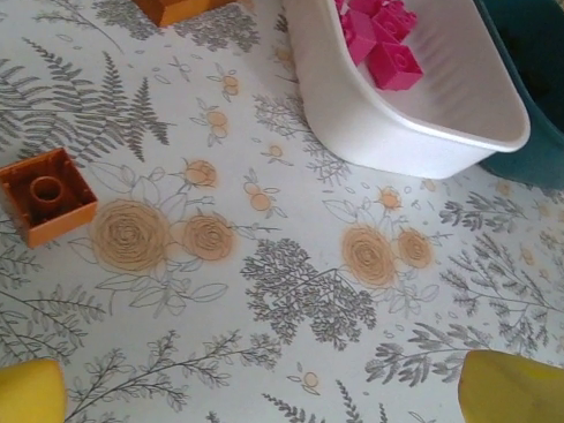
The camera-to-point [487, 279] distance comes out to 0.330 metres.
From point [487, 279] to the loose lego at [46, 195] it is 0.292 metres.
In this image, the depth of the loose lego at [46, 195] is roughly 0.193 metres.
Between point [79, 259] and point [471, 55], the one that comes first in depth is point [79, 259].
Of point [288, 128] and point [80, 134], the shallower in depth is point [80, 134].
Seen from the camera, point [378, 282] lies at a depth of 0.280 metres.
